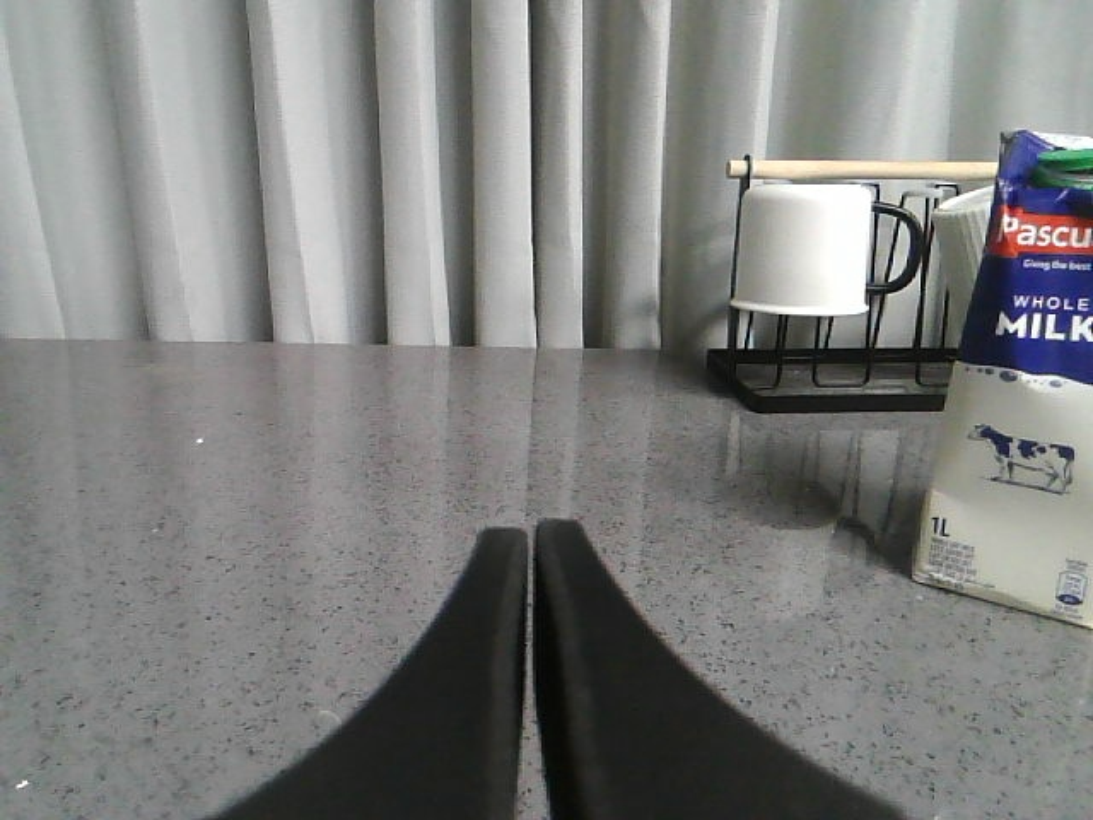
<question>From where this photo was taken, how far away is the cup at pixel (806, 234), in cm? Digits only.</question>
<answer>57.5</answer>
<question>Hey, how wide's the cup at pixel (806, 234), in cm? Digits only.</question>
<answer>8.8</answer>
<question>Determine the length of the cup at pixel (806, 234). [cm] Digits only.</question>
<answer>13.0</answer>
